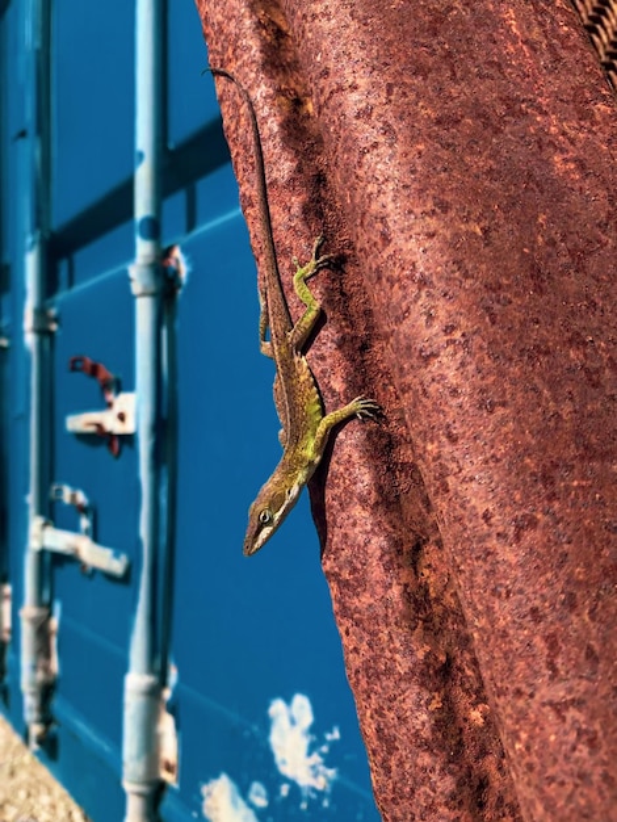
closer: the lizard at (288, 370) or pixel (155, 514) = lizard at (288, 370)
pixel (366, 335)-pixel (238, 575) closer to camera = pixel (366, 335)
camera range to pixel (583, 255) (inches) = 11.6
